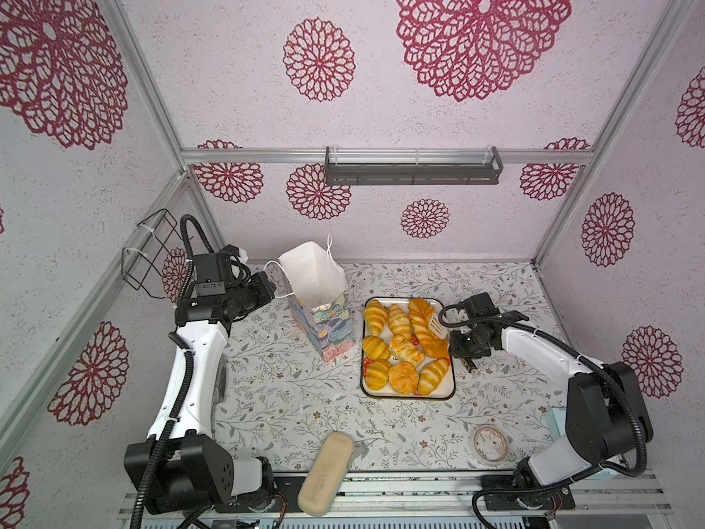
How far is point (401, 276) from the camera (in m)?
1.20
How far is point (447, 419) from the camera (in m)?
0.87
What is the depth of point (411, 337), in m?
1.00
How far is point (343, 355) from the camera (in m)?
0.99
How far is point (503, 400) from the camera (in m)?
0.91
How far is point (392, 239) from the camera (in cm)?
121.9
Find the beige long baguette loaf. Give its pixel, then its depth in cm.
(330, 460), 78.2 cm
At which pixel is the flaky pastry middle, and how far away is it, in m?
(405, 350), 0.953 m
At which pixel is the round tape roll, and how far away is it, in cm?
(489, 445), 83.4 cm
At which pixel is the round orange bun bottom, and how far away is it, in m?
(403, 377), 0.892 m
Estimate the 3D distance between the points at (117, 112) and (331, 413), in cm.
87.3
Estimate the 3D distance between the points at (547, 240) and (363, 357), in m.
0.80
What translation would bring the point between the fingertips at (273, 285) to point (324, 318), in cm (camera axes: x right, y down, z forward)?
12.0, 8.2, 1.5
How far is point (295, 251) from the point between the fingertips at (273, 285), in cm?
14.8
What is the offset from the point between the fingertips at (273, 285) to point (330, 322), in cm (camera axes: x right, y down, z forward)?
13.1, 9.5, 5.3
